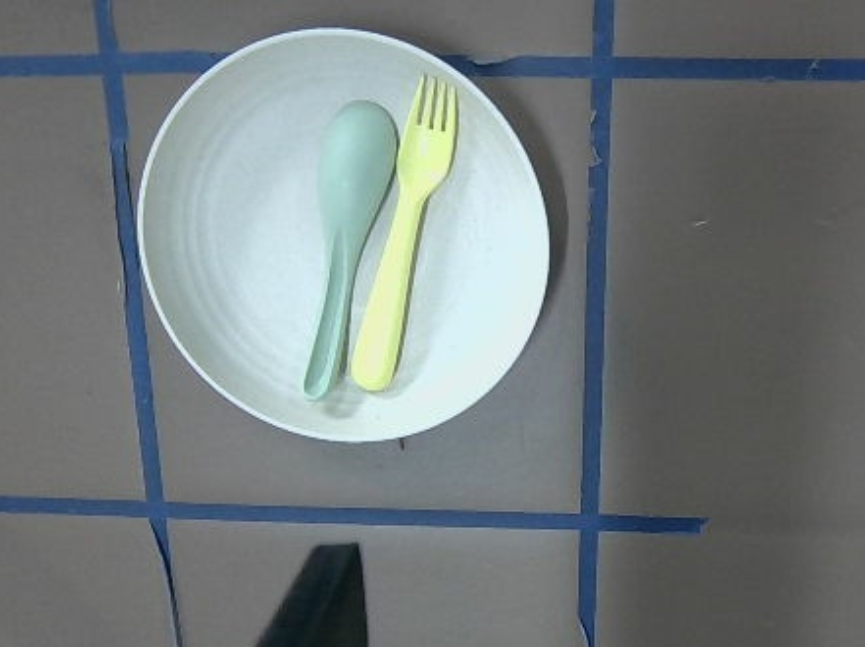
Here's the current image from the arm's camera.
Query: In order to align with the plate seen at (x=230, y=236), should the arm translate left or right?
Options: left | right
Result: left
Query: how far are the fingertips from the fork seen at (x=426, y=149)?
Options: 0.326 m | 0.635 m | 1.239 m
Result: 0.326 m
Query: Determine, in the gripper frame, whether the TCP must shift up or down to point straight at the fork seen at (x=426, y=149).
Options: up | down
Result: up
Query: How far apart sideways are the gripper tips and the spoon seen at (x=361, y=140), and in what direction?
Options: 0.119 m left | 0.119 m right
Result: 0.119 m left
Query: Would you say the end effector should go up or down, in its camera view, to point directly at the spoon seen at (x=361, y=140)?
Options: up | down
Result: up
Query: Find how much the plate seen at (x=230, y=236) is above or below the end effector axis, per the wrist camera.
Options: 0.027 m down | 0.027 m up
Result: 0.027 m up
